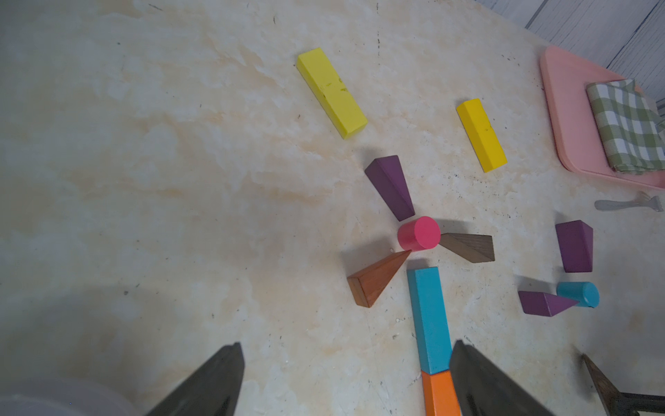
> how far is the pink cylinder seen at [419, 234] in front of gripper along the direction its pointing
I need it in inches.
approx. 5.0 inches
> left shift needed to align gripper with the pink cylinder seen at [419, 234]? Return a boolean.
false
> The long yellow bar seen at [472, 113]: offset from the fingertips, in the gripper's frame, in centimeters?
right by 16.9 centimeters; up by 6.8 centimeters; forward by 26.2 centimeters
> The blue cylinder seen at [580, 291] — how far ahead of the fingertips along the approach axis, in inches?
approx. 6.0 inches
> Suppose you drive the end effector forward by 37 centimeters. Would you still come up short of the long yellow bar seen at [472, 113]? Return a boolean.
false
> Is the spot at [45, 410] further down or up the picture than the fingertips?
down
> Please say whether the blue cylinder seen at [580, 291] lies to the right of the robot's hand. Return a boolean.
true
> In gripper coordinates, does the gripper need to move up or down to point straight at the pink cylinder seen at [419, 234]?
down
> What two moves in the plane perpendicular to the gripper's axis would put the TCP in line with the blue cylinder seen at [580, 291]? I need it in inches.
right by 11.4 inches; down by 4.3 inches
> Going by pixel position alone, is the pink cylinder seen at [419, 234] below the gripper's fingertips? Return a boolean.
false
